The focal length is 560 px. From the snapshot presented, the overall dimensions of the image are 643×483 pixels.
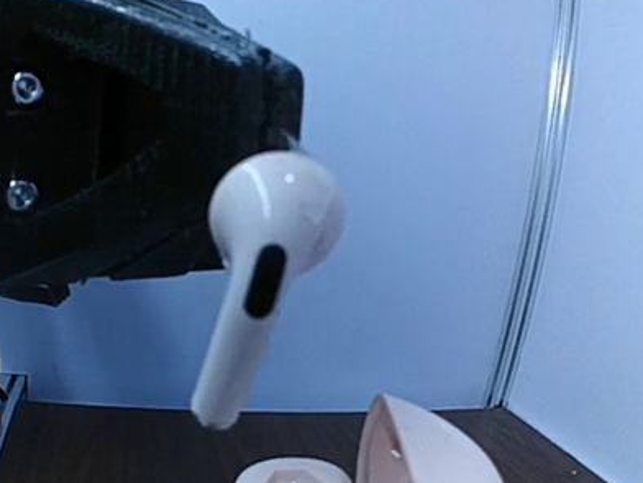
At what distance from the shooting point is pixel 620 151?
0.708 metres

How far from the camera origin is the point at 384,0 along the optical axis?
0.702 meters

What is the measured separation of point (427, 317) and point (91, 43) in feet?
2.536

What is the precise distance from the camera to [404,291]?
2.601 ft

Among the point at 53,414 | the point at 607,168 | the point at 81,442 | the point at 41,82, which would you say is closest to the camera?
the point at 41,82

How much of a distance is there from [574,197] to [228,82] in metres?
0.830

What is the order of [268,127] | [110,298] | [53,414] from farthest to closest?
[110,298]
[53,414]
[268,127]

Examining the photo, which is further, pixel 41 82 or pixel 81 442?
pixel 81 442

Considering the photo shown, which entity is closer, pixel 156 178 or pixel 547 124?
pixel 156 178

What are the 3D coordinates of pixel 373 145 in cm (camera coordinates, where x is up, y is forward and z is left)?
(12.8, 73.4, -6.9)

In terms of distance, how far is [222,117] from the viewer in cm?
6.5

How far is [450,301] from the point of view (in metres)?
0.826

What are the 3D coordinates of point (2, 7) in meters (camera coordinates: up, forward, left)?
(0.050, 0.095, 0.064)

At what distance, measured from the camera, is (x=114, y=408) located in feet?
2.003

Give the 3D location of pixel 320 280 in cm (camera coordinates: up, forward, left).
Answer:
(-5.1, 74.3, 0.1)

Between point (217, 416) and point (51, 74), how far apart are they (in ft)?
0.245

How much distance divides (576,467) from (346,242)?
1.437 ft

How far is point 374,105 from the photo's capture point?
28.55 inches

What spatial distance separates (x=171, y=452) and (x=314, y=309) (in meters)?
0.285

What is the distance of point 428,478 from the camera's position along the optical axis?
0.221 ft

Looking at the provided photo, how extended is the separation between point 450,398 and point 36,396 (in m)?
0.625

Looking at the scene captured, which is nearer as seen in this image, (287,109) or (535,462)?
(287,109)

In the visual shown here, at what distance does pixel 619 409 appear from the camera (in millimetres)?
651
